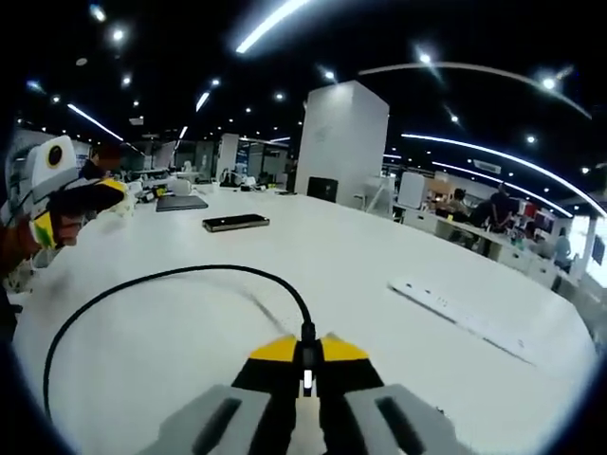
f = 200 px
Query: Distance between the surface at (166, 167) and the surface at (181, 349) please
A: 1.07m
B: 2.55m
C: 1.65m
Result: C
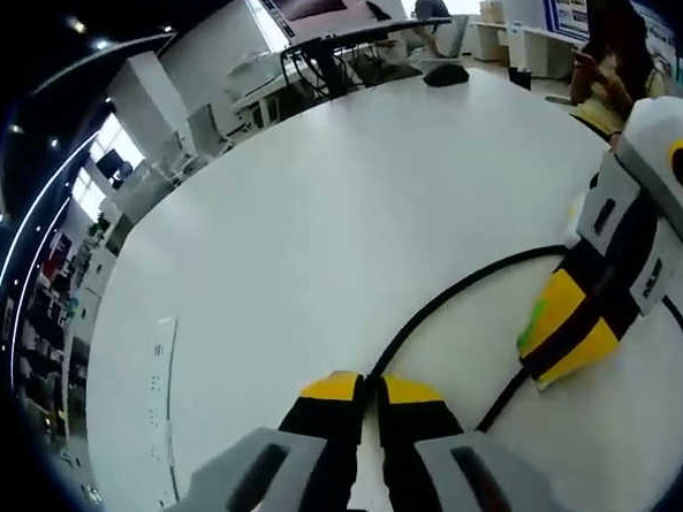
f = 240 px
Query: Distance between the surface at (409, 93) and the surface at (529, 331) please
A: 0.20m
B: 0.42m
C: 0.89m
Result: B
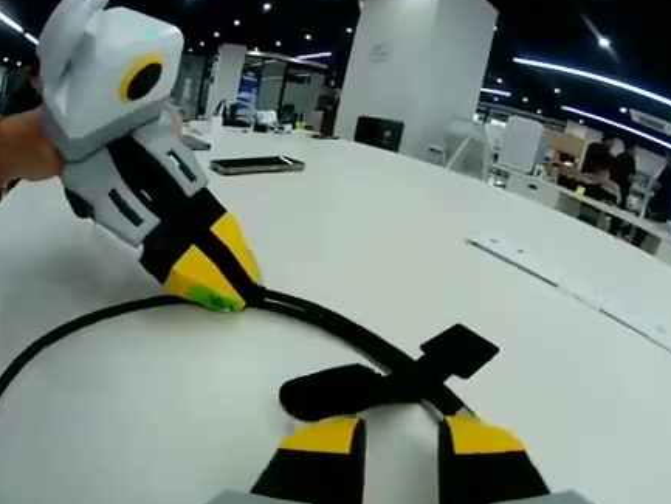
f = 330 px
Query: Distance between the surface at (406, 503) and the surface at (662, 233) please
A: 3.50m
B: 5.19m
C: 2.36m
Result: C
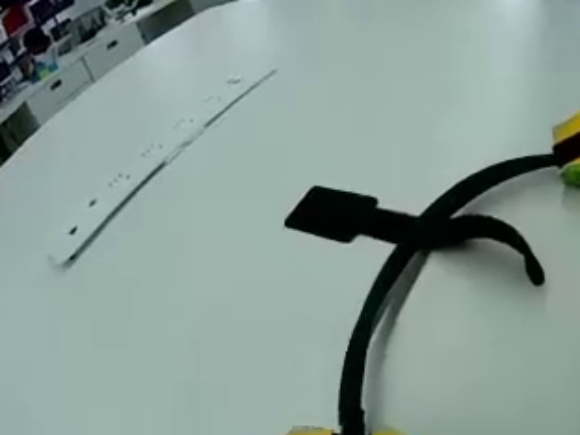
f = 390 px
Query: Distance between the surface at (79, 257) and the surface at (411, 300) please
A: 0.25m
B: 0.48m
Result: A
